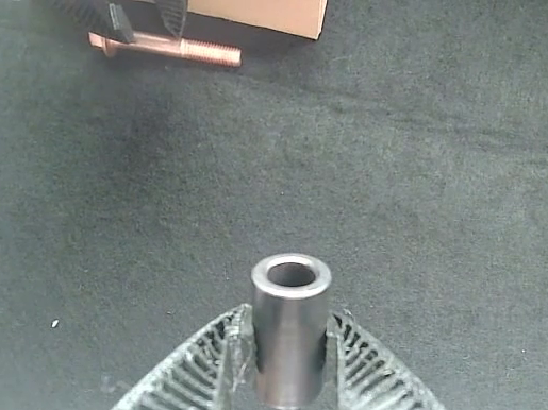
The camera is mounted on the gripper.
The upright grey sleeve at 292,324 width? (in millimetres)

My estimate is 18 millimetres.

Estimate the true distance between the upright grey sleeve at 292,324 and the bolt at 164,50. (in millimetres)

I get 203 millimetres.

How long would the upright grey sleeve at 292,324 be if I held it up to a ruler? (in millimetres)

About 41 millimetres.

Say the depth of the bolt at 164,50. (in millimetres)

Looks like 261 millimetres.

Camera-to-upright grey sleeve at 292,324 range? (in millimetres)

117 millimetres.

